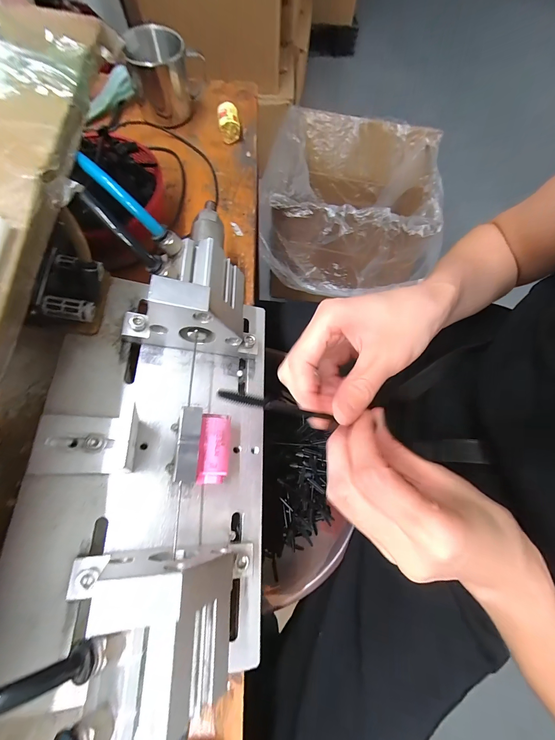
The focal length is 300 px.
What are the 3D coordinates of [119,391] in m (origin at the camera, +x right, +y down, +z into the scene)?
(-0.118, 0.016, 0.221)

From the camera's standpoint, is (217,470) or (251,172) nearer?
(217,470)

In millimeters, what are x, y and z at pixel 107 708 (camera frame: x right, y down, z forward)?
(-73, 146, 127)

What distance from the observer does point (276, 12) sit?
943 mm

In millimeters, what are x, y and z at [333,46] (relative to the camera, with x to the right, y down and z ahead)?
(313, -1808, 1654)

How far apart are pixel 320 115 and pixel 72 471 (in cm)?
105.0

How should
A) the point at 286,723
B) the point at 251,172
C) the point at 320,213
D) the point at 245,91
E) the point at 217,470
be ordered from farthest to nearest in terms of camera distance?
the point at 320,213, the point at 245,91, the point at 251,172, the point at 286,723, the point at 217,470

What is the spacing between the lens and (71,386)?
0.691ft

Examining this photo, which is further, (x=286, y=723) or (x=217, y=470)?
(x=286, y=723)

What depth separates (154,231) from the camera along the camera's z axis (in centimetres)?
20.2

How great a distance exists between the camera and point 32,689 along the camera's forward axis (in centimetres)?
10.9

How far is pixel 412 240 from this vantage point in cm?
71.7

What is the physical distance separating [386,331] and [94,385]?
0.206 m

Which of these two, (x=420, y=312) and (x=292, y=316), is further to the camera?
(x=292, y=316)

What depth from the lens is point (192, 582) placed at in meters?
0.147

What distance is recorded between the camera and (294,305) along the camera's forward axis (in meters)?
0.523

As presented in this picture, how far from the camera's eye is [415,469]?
0.561 ft

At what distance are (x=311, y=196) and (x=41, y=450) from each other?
0.874m

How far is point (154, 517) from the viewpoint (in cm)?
20.4

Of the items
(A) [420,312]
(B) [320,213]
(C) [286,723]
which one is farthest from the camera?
(B) [320,213]

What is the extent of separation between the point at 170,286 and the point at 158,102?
0.350 meters

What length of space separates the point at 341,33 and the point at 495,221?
2.016 metres

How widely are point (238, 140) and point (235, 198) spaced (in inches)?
3.78
